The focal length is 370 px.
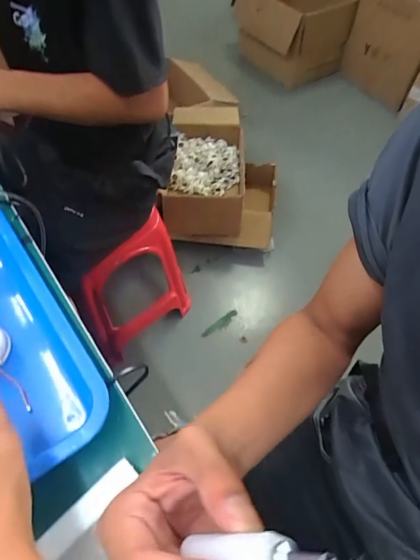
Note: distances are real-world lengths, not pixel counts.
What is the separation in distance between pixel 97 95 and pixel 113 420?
1.364 ft

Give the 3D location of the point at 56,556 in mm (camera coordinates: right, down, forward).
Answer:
(-108, 194, 259)

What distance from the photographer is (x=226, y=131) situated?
149.7 centimetres

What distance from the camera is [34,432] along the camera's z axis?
12.86 inches

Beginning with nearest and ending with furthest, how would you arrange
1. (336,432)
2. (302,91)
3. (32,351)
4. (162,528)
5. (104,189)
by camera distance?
(162,528)
(32,351)
(336,432)
(104,189)
(302,91)

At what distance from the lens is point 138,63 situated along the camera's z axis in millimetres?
495

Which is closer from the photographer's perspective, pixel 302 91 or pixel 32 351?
pixel 32 351

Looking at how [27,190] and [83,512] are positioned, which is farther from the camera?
[27,190]

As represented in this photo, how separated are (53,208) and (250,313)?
0.84m

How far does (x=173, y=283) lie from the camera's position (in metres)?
1.11

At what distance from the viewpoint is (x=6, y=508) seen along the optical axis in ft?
0.67

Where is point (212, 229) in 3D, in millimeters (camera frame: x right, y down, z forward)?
(9, -182, 1322)

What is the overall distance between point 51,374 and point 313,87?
2.37 meters

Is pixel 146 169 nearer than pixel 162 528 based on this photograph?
No

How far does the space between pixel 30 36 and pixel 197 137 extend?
3.427 ft

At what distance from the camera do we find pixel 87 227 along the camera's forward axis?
71.6 centimetres

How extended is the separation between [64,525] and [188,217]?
1072 mm

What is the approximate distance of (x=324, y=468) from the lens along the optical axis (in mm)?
481

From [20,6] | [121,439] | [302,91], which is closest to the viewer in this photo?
[121,439]

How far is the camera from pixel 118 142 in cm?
67.7

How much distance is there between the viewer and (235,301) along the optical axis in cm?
135.7

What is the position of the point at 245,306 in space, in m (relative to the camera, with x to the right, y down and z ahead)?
(0.133, 0.099, 1.369)

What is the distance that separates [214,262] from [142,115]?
2.737ft
